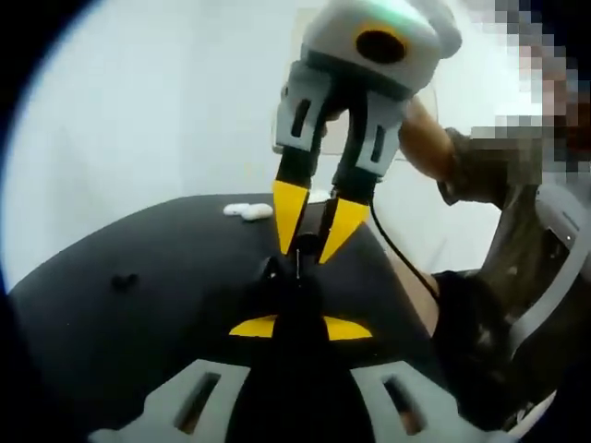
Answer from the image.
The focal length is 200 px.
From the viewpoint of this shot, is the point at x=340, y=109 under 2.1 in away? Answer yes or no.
no
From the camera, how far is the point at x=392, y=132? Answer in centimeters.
10.6 cm
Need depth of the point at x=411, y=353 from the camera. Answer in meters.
0.087 m
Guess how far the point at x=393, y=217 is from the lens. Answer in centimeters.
72.0 cm
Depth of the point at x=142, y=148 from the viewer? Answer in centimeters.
46.8 cm
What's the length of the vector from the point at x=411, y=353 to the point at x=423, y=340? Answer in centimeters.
1.4 cm
